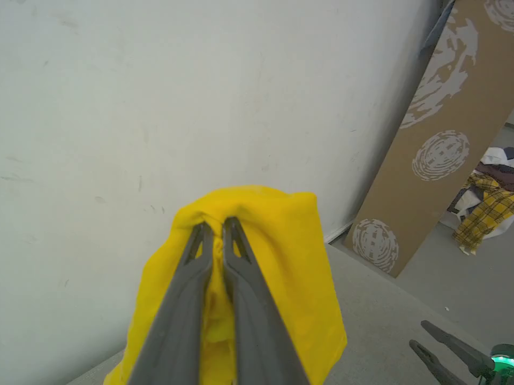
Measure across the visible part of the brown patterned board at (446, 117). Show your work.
True size ≈ 22.5 cm
Opposite edges: (414, 97), (489, 144)
Size in the image = √((489 − 414)² + (144 − 97)²) = 89 px
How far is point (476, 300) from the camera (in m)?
0.91
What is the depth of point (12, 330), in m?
0.38
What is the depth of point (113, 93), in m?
0.30
